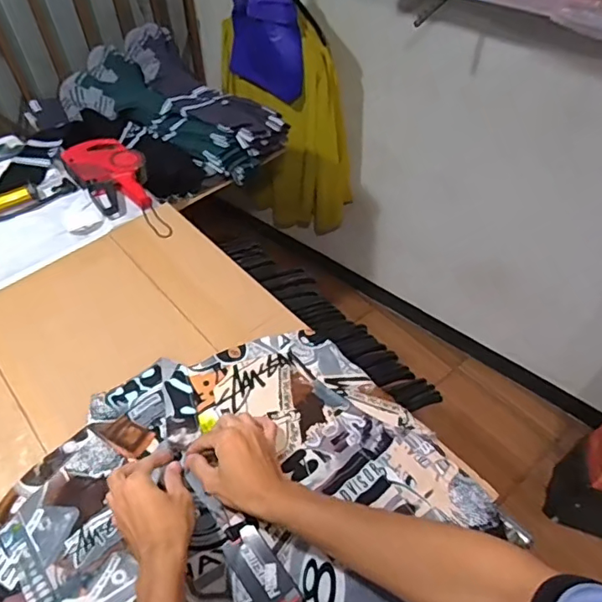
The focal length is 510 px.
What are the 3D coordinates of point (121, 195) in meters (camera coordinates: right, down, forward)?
(-0.339, -0.199, 0.973)

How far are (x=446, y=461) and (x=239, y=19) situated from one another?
134.2 cm

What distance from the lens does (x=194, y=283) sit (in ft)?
2.71

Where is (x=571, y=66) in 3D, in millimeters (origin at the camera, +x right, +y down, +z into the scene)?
(650, -563, 1235)

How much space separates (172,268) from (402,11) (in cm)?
108.3

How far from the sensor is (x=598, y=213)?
1.44 metres

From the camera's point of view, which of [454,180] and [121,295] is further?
[454,180]

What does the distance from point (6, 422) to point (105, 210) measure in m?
0.43

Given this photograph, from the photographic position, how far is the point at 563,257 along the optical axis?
1533 mm

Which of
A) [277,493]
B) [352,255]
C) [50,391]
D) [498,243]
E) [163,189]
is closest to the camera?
[277,493]

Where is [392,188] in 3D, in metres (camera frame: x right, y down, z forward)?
(0.315, -0.387, 1.765)

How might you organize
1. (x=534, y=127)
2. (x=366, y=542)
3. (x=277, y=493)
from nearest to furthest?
(x=366, y=542) < (x=277, y=493) < (x=534, y=127)

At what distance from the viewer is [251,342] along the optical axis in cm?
74.0

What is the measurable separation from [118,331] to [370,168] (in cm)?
122.3

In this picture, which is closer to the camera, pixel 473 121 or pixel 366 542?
pixel 366 542

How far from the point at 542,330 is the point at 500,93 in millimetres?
741

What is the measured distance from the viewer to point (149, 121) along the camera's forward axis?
4.036 ft

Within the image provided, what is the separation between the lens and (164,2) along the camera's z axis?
2.02m

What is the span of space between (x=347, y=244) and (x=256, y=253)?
2.332 ft

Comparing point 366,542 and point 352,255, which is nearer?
point 366,542

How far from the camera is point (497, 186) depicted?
1543 mm

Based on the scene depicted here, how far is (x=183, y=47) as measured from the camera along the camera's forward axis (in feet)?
6.96

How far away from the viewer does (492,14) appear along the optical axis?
124.7 centimetres
